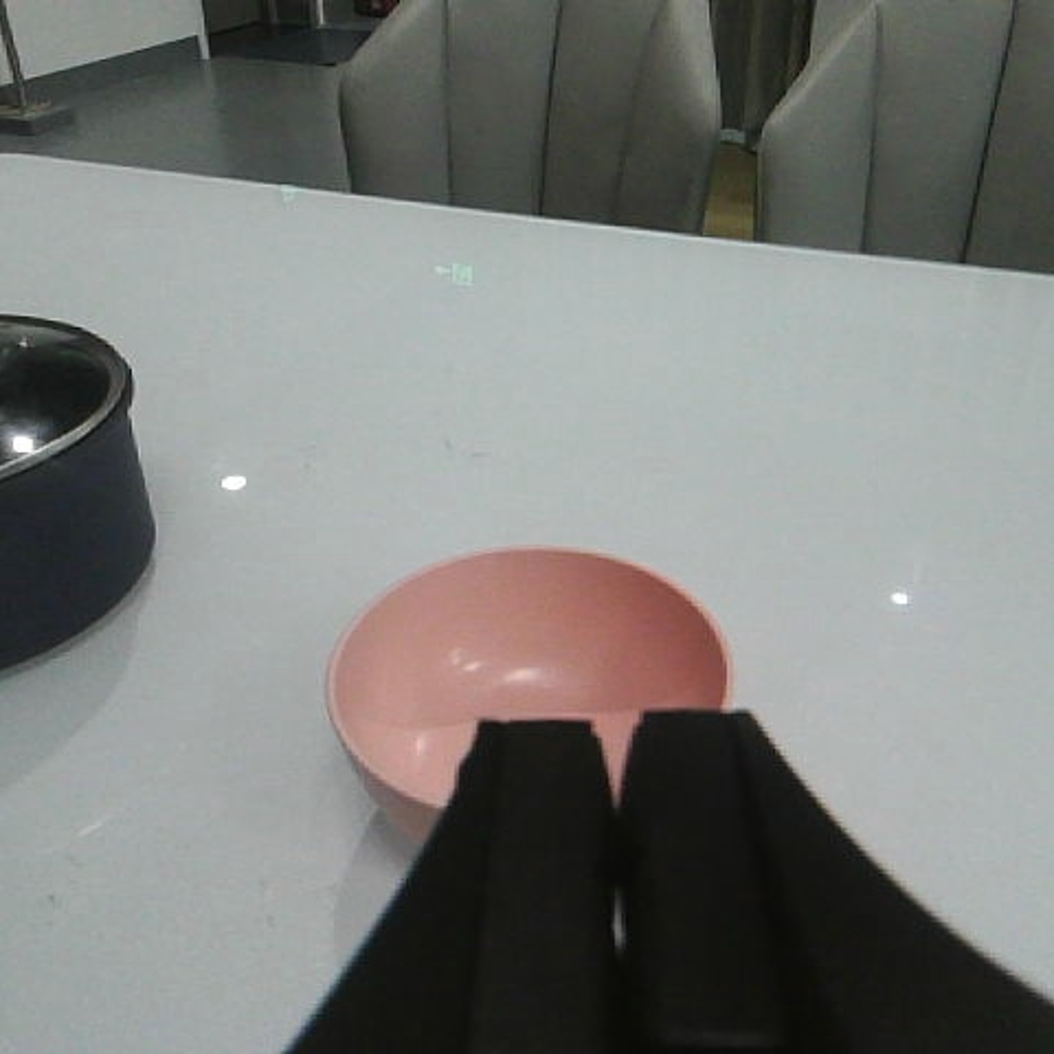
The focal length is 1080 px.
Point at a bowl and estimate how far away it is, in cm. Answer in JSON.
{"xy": [501, 635], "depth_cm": 40.9}
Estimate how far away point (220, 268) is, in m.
0.810
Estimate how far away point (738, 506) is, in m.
0.546
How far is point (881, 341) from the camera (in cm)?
71.8
